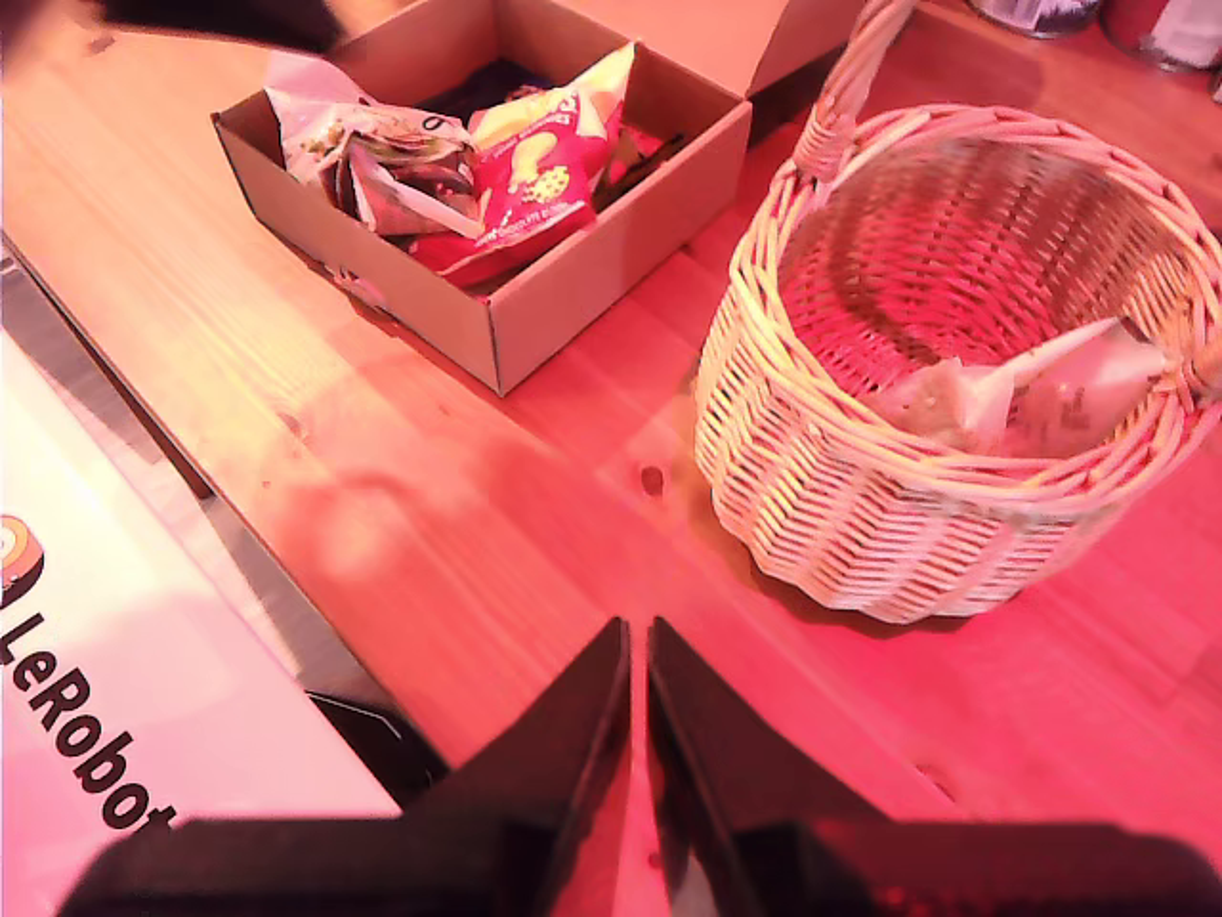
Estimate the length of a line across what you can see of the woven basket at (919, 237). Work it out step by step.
Real span ≈ 23.3 cm
Edges: (833, 606), (1084, 132)
Apparent span = √((1084 - 833)² + (606 - 132)²) = 536 px
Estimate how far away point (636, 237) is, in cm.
44.7
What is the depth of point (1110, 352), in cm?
32.1
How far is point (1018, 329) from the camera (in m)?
0.442
